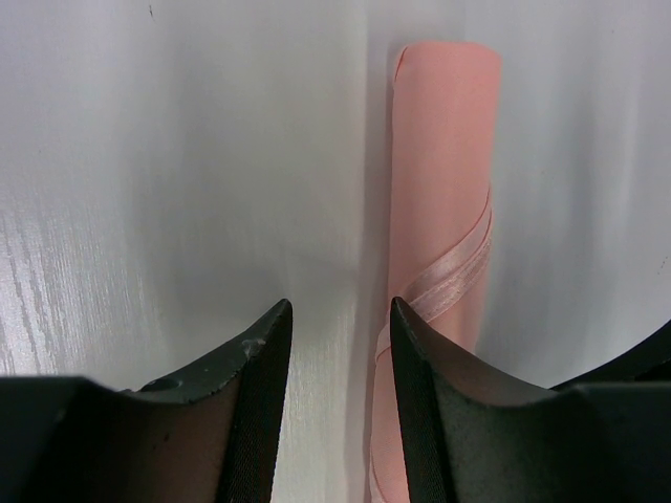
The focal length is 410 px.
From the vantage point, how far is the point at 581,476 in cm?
3.5

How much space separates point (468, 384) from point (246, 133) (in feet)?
0.341

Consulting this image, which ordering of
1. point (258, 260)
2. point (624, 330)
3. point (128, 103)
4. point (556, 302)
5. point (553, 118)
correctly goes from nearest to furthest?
point (128, 103) < point (258, 260) < point (553, 118) < point (556, 302) < point (624, 330)

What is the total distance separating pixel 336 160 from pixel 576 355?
188 millimetres

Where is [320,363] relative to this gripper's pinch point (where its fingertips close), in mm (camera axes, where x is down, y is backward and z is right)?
(25, -13, -7)

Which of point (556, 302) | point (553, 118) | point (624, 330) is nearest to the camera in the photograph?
point (553, 118)

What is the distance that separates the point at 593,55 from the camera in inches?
8.13

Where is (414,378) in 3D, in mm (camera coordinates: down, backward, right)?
(29, -93, 17)

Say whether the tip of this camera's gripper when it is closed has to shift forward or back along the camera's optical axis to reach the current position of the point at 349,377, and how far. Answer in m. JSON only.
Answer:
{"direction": "forward", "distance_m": 0.020}

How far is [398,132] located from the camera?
0.150 meters

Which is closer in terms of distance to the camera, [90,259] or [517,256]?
[90,259]

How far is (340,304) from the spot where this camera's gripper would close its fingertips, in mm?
13

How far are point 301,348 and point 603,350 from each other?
0.654ft

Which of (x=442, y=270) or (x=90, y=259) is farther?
(x=442, y=270)

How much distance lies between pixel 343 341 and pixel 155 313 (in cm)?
7.1

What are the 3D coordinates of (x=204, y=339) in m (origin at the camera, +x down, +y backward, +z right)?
(0.029, -0.141, -0.047)

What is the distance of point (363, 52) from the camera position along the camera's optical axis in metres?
0.151

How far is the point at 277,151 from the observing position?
0.142 metres

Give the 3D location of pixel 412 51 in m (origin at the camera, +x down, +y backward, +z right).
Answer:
(-0.070, -0.142, 0.025)

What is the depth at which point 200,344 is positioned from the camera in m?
0.140

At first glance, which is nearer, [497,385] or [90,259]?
[497,385]

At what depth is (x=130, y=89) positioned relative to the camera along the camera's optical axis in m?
0.120

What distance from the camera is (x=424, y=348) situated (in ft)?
0.319

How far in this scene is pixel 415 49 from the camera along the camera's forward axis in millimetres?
142

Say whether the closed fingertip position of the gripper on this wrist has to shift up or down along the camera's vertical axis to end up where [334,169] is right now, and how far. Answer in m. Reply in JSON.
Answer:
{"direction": "up", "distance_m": 0.050}

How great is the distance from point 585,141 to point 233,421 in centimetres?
22.2

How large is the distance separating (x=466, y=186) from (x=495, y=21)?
0.275 feet
